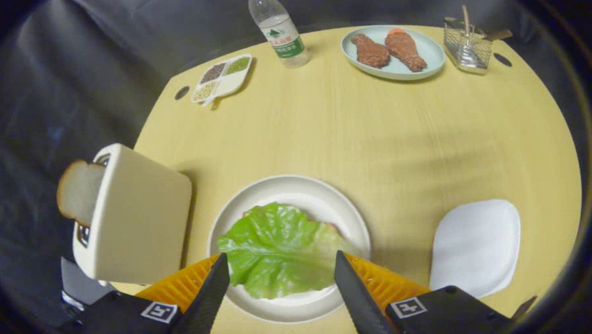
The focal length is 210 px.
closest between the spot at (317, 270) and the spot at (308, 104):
The spot at (317, 270).
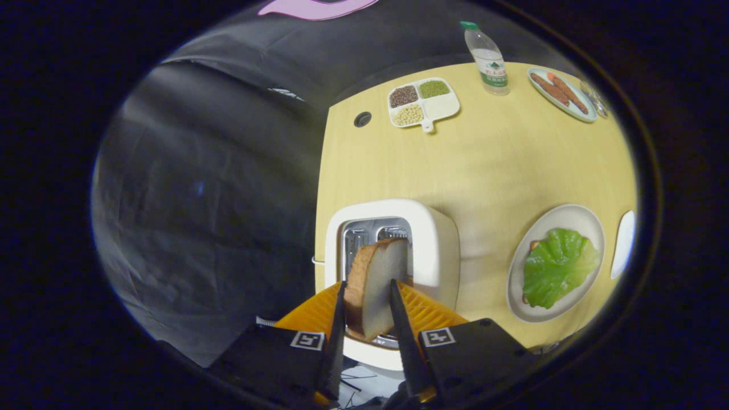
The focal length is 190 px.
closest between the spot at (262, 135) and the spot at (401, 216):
The spot at (401, 216).
